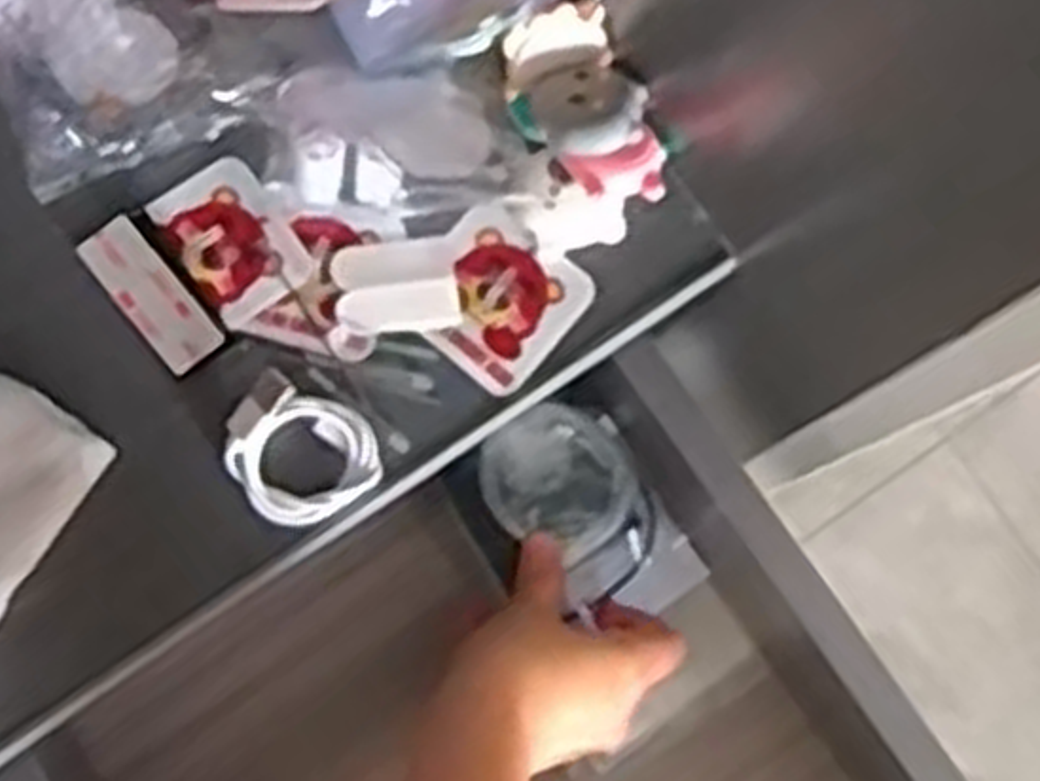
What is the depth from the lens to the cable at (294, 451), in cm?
52.8
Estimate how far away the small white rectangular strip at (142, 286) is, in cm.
53.9
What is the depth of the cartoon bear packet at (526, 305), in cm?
55.7
